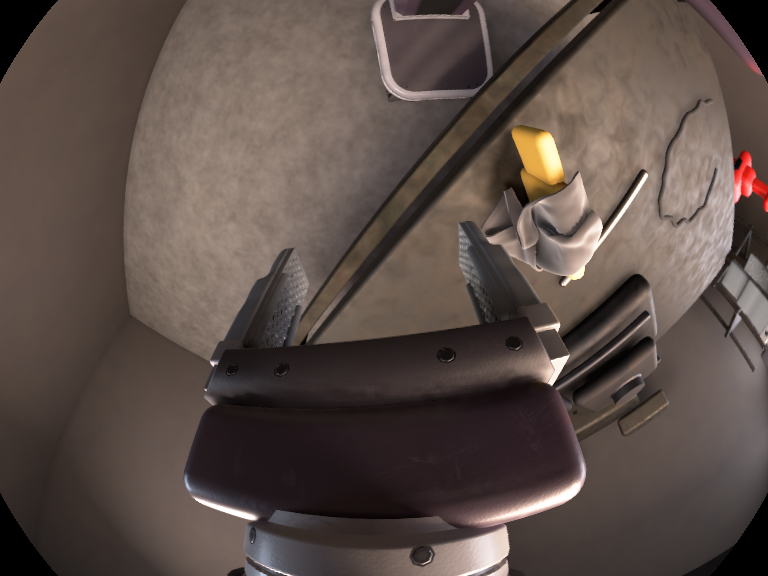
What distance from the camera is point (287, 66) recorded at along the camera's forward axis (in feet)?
2.61

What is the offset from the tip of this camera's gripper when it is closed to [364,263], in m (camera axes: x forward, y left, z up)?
(1.303, 0.105, 0.117)

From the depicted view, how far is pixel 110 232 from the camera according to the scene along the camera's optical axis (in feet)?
3.43

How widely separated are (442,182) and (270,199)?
3.481ft

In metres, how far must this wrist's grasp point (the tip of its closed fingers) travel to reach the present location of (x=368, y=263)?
1.31

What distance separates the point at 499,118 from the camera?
34.9cm

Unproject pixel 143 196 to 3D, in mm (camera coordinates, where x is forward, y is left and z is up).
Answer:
(1081, 1508, 574)

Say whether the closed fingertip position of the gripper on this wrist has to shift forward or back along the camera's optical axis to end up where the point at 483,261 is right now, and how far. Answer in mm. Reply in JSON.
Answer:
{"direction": "back", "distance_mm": 46}

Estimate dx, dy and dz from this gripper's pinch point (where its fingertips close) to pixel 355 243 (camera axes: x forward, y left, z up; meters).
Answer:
(0.312, 0.048, 0.060)

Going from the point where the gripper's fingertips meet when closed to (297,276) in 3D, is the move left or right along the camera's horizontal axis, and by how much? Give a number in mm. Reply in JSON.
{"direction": "left", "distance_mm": 47}

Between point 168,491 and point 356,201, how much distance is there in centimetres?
250.4

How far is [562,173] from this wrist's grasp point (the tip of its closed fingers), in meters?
0.31

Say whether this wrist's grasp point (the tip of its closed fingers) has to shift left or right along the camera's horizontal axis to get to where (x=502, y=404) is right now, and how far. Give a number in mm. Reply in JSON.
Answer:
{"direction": "right", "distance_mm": 28}

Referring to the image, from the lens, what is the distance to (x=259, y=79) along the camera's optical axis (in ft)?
2.68

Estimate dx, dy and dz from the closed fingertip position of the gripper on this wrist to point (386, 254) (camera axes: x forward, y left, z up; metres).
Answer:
(0.342, -0.008, 0.044)

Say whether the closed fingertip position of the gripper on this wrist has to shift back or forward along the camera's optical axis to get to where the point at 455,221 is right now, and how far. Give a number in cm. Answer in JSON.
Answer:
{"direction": "forward", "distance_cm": 29.3}

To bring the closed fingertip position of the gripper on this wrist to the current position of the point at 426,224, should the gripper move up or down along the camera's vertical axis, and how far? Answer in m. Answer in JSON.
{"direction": "up", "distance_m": 0.092}

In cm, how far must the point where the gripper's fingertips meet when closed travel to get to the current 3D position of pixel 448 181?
32.2

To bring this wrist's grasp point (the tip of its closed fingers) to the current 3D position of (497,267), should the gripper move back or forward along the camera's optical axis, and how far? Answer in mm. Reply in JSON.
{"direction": "back", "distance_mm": 52}

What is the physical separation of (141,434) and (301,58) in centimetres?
272.2
